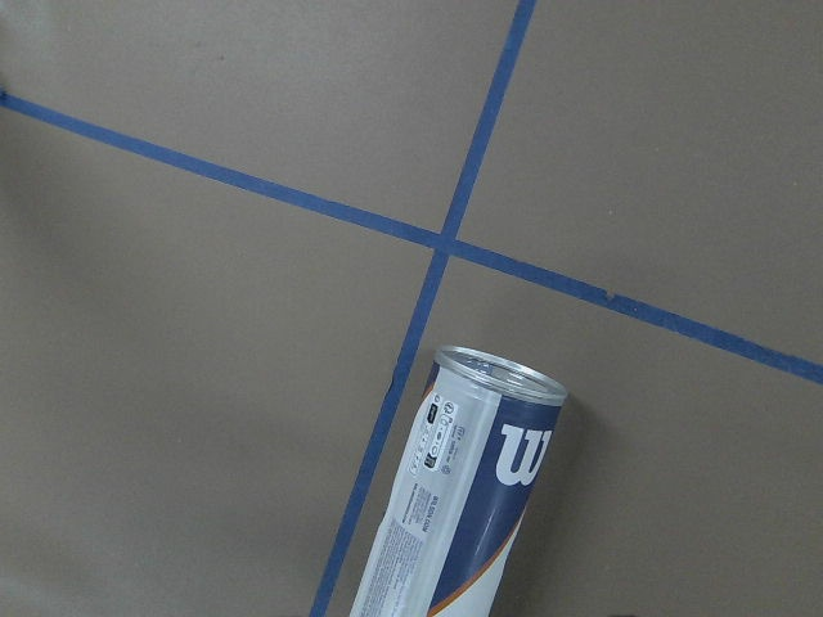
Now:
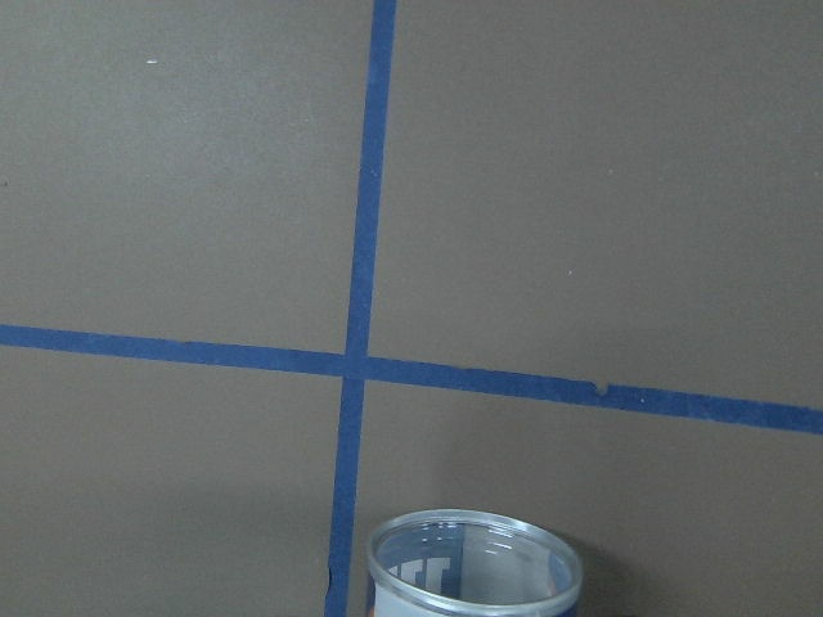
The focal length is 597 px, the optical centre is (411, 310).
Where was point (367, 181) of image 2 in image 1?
[486, 117]
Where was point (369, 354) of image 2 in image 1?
[457, 237]
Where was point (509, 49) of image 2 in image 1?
[610, 47]
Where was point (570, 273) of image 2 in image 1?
[610, 213]
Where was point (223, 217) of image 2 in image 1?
[377, 119]
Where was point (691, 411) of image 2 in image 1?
[666, 324]
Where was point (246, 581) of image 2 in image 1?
[333, 373]
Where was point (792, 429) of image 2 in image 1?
[729, 350]
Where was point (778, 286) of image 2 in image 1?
[747, 253]
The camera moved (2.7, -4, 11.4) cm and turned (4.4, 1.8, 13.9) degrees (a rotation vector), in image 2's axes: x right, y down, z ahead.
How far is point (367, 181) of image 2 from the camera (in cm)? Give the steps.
In image 1: (486, 117)
Lens distortion: small
Without the rotation = (486, 117) rotated by (-4.4, -1.8, -13.9) degrees = (424, 157)
Disparity in x = 424 - 367 = 57 px
Pixels from centre = 424 - 411 = 13 px
Depth = (focal length * move right - pixels from centre * move ahead) / disparity = (597 * 2.7 - 13 * 11.4) / 57 = (1611.9 - 148.2) / 57 = 1463.7 / 57 = 25.7 cm
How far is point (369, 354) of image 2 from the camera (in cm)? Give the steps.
In image 1: (457, 237)
Lens distortion: small
Without the rotation = (457, 237) rotated by (-4.4, -1.8, -13.9) degrees = (425, 276)
Disparity in y = 276 - 354 = -78 px
Pixels from centre = 276 - 310 = -34 px
Depth = (focal length * move down - pixels from centre * move ahead) / disparity = (597 * (-4) - (-34) * 11.4) / (-78) = (-2388 - (-387.6)) / (-78) = -2000.4 / (-78) = 25.6 cm
